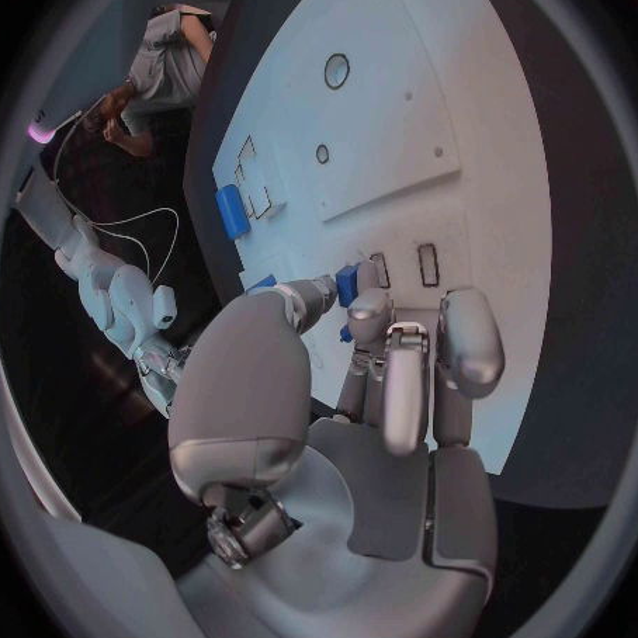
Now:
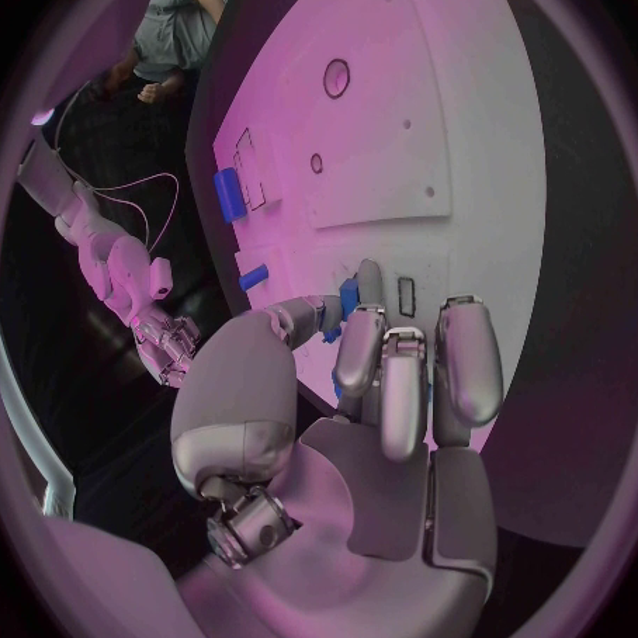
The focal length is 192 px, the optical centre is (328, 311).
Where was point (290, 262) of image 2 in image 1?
[298, 266]
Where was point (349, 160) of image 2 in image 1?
[355, 142]
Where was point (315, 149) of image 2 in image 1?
[320, 141]
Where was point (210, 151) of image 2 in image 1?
[209, 175]
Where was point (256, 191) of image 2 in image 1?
[260, 197]
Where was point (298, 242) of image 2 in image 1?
[307, 242]
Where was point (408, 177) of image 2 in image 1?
[415, 143]
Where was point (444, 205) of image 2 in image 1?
[454, 161]
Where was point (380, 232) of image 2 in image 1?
[392, 207]
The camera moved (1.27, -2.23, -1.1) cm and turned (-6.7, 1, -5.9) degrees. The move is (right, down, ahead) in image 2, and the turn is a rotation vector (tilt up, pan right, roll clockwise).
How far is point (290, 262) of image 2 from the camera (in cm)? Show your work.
Match in image 1: (298, 266)
Lens distortion: too large to triangulate
Depth ≈ 21.6 cm
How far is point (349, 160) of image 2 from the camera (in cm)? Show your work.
Match in image 1: (355, 142)
Lens distortion: too large to triangulate
Depth ≈ 10.9 cm
